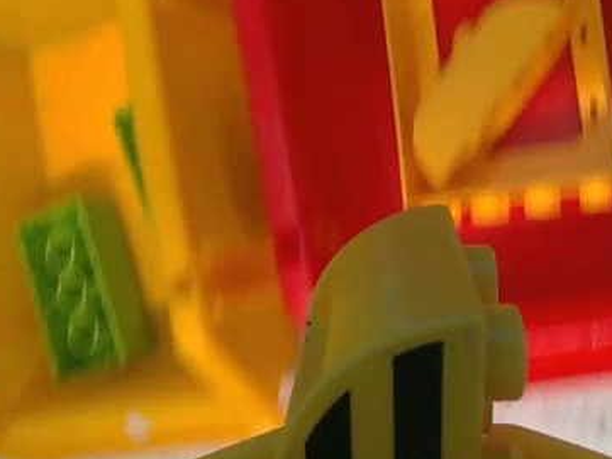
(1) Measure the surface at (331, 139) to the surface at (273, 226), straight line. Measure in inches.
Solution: 1.4 in.
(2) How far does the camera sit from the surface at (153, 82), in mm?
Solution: 183 mm.
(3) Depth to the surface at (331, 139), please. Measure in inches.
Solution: 7.5 in.
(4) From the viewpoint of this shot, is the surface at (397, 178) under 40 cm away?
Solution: Yep.
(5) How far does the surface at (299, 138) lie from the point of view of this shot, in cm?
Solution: 17.2 cm.
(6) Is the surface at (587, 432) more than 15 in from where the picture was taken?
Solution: Nope.
